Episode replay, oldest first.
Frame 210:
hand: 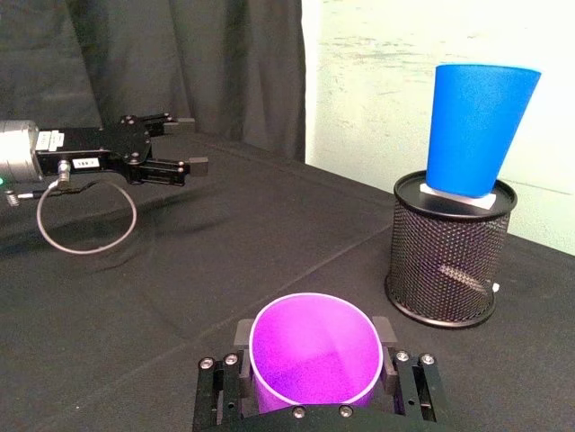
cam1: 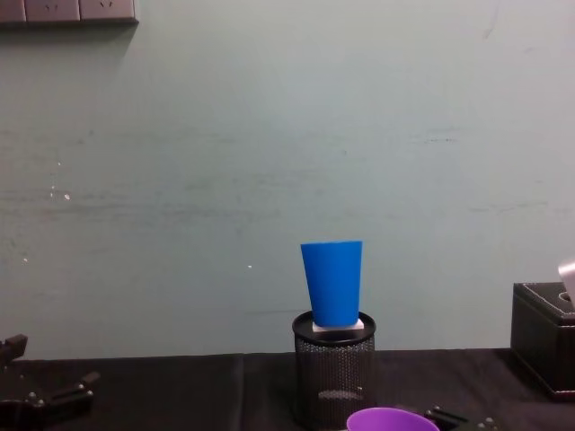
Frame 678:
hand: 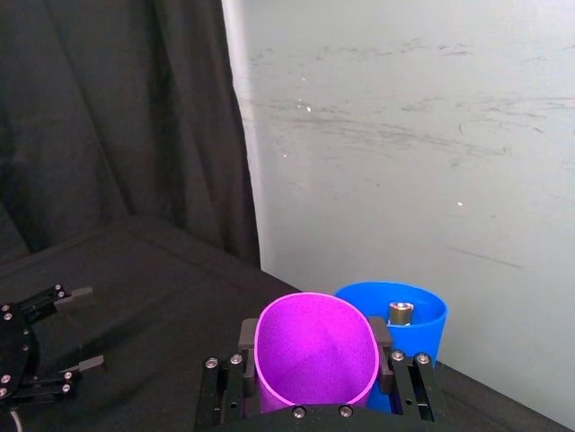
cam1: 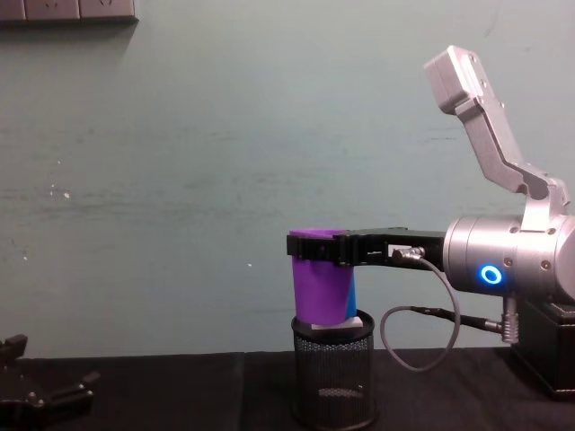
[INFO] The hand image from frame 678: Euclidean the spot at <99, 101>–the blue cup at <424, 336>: 71.6cm
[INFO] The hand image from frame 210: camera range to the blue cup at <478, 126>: 22.1cm
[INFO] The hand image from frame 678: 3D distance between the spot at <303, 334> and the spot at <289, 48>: 67.3cm
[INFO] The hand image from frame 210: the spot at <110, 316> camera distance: 29.5cm
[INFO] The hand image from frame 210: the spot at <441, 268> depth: 25.2cm
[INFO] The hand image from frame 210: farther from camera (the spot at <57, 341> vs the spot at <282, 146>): The spot at <282, 146>
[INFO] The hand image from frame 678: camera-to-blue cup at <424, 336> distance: 19.4cm
